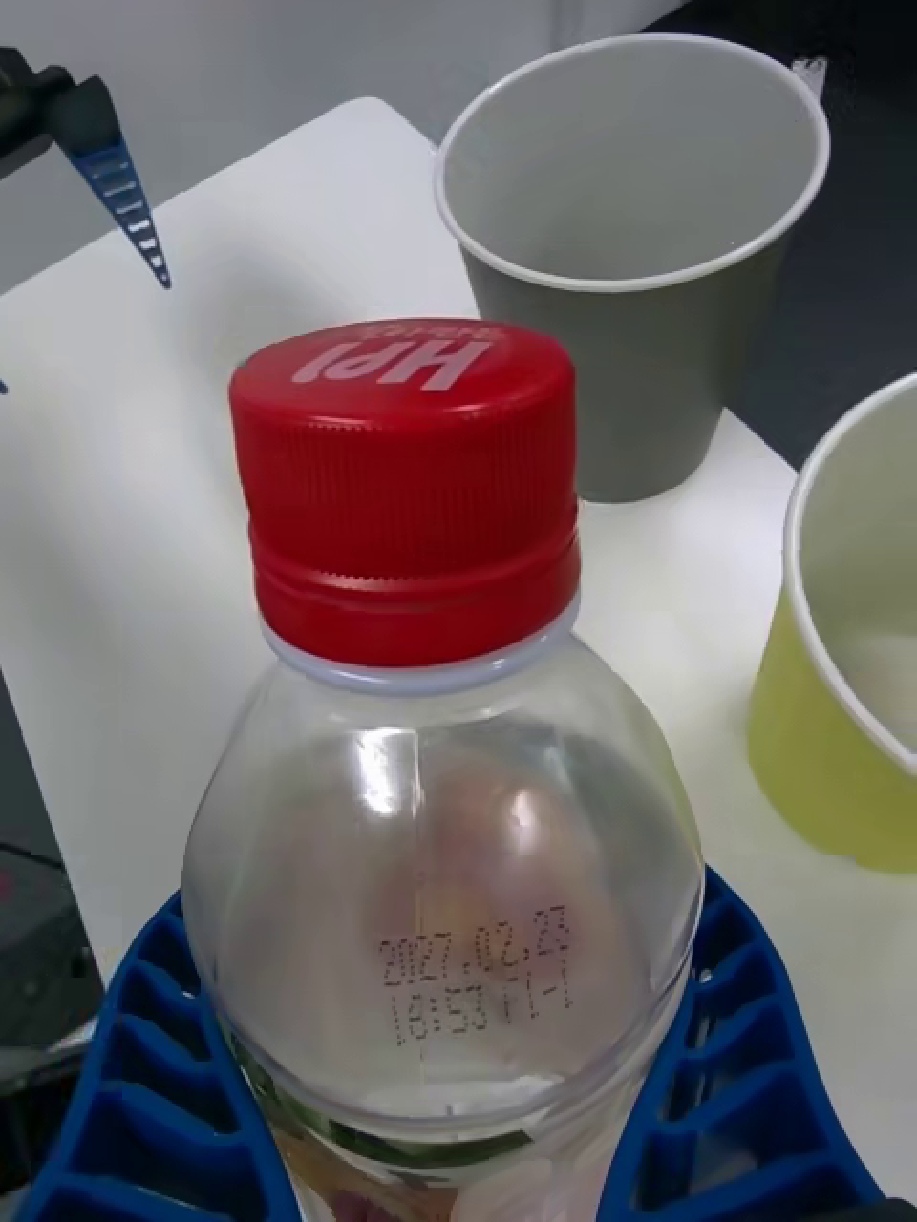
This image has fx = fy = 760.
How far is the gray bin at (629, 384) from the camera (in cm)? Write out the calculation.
Real size ≈ 20.2 cm
Edge pixels: (436, 173), (762, 315)
Apparent size = √((762 − 436)² + (315 − 173)²) = 356 px
Depth = focal length × real size ÷ apparent size = 760 × 20.2 ÷ 356 = 43.1 cm
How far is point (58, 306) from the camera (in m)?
0.81
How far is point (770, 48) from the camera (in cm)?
199.1
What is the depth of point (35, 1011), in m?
1.03
